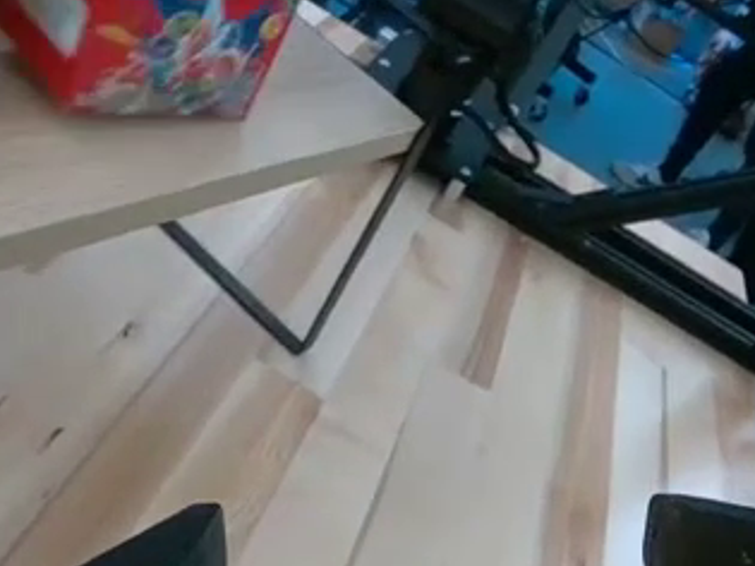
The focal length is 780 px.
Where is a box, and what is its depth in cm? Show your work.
Location: (149, 37)
Edge pixels: (10, 39), (281, 39)
Size in the image = 281 - 10 = 271 px
Physical size ≈ 8.2 cm
Depth = focal length · physical size / size in the image = 780 · 8.2 / 271 = 23.6 cm
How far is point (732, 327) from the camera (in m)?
0.658
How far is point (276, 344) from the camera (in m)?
0.428
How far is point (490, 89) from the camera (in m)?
0.634
